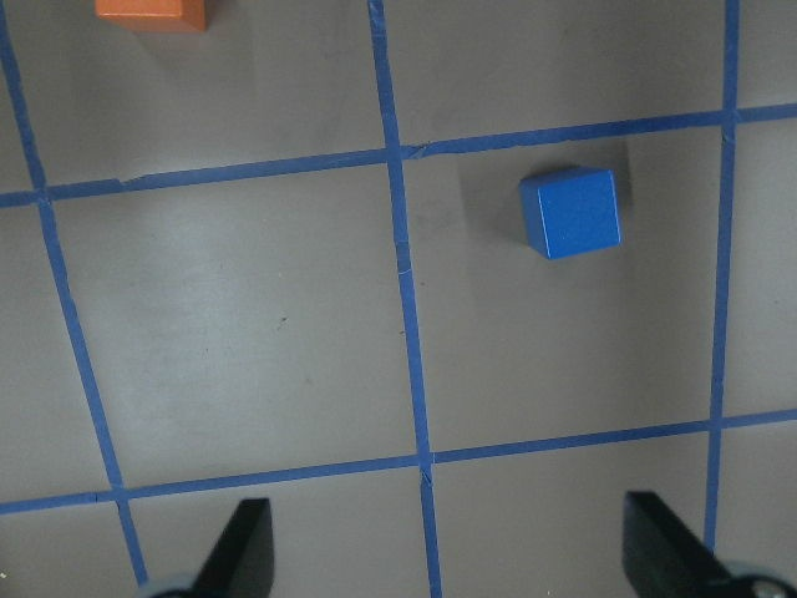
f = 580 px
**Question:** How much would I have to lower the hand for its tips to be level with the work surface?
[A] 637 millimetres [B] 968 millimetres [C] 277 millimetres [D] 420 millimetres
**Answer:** C

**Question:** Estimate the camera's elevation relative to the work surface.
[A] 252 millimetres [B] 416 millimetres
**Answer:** B

